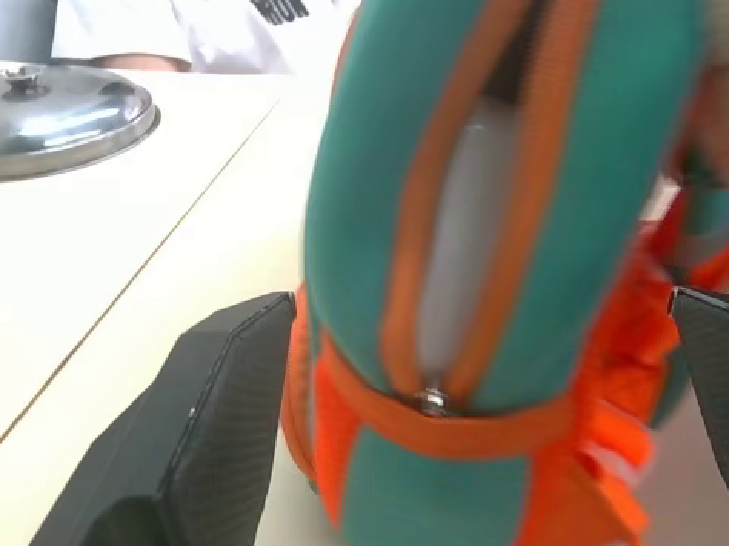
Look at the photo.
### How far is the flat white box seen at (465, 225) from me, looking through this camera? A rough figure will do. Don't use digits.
twelve centimetres

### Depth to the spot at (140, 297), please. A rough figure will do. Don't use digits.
thirty-nine centimetres

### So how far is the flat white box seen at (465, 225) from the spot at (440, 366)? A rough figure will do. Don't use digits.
four centimetres

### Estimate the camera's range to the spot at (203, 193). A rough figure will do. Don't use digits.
fifty centimetres

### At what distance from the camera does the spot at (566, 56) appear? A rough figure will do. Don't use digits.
ten centimetres

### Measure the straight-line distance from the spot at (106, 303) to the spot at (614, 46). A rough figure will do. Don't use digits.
thirty-six centimetres

